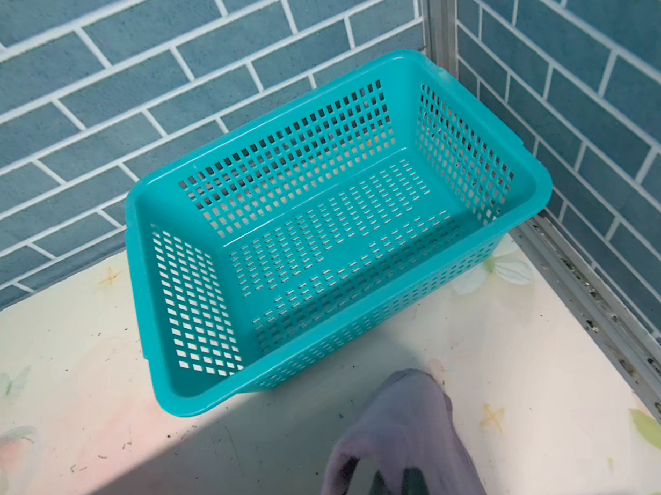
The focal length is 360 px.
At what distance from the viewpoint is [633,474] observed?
0.238 metres

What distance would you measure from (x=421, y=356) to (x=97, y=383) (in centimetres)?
36.4

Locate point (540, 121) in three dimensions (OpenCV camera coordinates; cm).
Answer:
(22.9, -12.9, 37.0)

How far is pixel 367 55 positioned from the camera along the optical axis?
0.496 meters

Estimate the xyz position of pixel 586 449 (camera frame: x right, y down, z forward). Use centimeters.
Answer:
(21.3, 15.8, 25.8)

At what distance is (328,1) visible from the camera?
44.0 centimetres

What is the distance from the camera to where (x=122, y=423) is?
408 mm

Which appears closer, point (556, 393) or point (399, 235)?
point (556, 393)

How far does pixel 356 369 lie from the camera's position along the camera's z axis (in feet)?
1.173

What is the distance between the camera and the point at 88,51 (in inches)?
16.26

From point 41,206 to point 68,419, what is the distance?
23.7 cm

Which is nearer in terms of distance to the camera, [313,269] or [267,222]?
[313,269]

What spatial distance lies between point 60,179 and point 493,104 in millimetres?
529

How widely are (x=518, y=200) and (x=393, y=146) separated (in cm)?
21.2

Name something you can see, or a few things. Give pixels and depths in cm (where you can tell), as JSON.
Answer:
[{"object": "trousers", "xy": [407, 423]}, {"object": "table", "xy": [38, 390], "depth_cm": 46.6}]

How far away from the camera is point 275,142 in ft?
1.448

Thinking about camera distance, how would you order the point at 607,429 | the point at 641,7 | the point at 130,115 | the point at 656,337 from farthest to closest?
the point at 130,115 → the point at 656,337 → the point at 607,429 → the point at 641,7

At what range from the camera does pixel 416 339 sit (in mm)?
354
